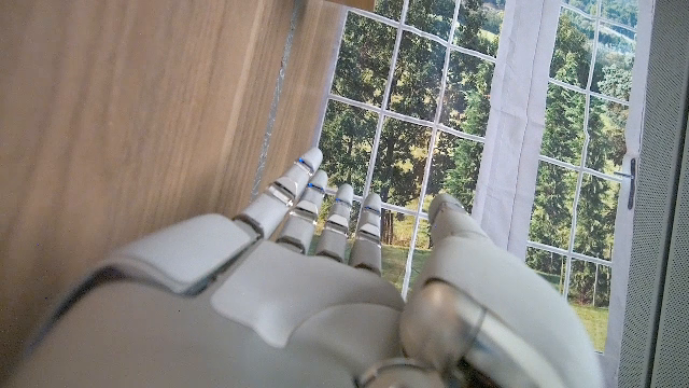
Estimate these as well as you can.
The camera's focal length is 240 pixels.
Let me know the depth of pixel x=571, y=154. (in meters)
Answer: Its depth is about 0.596 m.
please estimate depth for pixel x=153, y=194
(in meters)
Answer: Around 0.134 m.
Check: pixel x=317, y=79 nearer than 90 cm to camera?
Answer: yes
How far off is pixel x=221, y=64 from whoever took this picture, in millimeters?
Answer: Pixel x=221, y=64 sits about 167 mm away.
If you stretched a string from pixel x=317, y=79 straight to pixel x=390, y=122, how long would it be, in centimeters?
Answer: Straight line: 19.4 cm.
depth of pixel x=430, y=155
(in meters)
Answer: Looks like 0.560 m.
